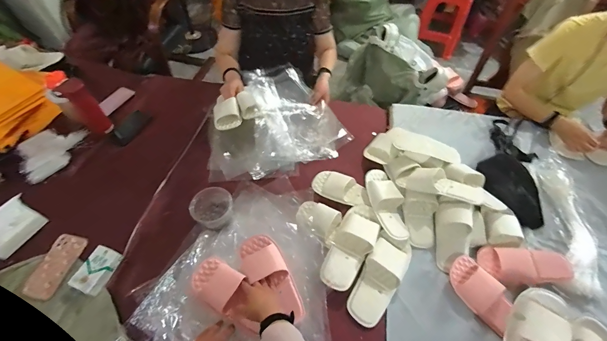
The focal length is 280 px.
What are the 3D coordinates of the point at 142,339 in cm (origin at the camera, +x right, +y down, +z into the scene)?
(-34.5, 36.2, 59.5)

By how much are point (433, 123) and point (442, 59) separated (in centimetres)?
141.4

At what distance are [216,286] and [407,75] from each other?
1.12m

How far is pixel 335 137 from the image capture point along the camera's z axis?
995mm

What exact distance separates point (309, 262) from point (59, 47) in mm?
1891

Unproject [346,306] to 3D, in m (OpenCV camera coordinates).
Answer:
(0.110, 0.343, 0.704)

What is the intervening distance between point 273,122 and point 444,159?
572mm

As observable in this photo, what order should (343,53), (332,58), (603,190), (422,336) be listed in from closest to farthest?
(422,336) → (603,190) → (332,58) → (343,53)

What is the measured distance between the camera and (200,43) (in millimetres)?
2082

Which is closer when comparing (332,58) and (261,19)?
(261,19)

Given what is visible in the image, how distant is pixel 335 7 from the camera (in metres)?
1.91

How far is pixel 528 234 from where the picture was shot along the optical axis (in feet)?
2.61

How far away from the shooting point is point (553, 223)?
0.83 meters

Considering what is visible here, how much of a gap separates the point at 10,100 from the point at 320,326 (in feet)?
3.77

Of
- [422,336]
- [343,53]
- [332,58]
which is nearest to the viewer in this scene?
[422,336]

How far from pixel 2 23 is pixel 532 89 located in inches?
96.77

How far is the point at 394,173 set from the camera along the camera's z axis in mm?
903

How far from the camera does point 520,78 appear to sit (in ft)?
3.39

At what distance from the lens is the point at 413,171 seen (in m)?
0.87

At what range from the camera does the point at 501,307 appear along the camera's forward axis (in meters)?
0.66

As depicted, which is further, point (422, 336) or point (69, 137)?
point (69, 137)

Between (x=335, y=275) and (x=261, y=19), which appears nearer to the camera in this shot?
(x=335, y=275)

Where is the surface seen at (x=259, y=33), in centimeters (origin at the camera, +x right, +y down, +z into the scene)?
(-16.8, -52.6, 107.0)
